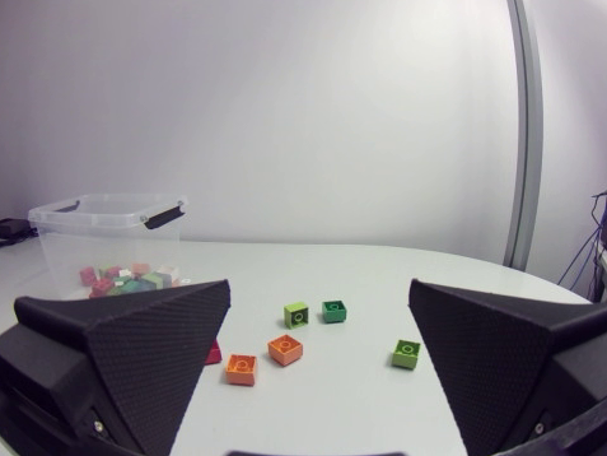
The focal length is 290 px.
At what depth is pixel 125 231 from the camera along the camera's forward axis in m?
0.332

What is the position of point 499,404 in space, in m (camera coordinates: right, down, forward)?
(0.043, 0.041, 0.045)

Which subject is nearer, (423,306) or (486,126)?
(423,306)

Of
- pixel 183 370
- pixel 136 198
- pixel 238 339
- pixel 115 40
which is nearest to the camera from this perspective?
pixel 183 370

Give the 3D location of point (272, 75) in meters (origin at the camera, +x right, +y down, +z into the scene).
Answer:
(-0.087, -0.402, 0.691)

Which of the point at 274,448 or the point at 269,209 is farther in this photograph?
the point at 269,209

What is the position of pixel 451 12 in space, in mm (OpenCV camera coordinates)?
(443, -661, 617)

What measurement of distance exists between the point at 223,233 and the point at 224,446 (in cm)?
65.9

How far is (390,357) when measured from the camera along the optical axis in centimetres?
33.9

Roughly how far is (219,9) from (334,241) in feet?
2.500

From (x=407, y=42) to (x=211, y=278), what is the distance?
0.793 metres

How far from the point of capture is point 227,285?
103 mm

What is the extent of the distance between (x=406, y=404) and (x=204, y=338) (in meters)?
0.272

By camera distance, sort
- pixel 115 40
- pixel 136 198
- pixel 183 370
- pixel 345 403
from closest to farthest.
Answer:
pixel 183 370
pixel 345 403
pixel 136 198
pixel 115 40

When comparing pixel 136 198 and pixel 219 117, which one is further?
pixel 219 117

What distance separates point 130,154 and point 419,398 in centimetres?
90.8

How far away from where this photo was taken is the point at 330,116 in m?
0.724

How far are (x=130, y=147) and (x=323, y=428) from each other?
860mm

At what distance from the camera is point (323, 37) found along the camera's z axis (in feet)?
2.161

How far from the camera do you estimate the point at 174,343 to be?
0.067 meters

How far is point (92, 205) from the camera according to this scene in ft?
1.638

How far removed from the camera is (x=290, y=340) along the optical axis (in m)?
0.352

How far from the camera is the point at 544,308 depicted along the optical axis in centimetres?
4.7
